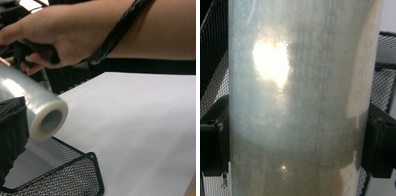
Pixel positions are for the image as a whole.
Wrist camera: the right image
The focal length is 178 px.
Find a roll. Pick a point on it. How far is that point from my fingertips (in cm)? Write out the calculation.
Where the fingertips would meet: pixel (286, 108), depth ~ 11.2 cm
Roll: pixel (304, 98), depth ~ 5.9 cm
Forward = object depth - fingertip depth = 5.9 - 11.2 = -5.3 cm
Right of the fingertips ~ 0.2 cm
Down from the fingertips ~ -0.6 cm
Straight-line distance = sqrt(forward**2 + right**2 + down**2) = sqrt((-5.3)**2 + 0.2**2 + (-0.6)**2) = 5.3 cm
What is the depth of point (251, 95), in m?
0.064
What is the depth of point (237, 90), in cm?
6.9
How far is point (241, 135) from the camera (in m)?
0.071
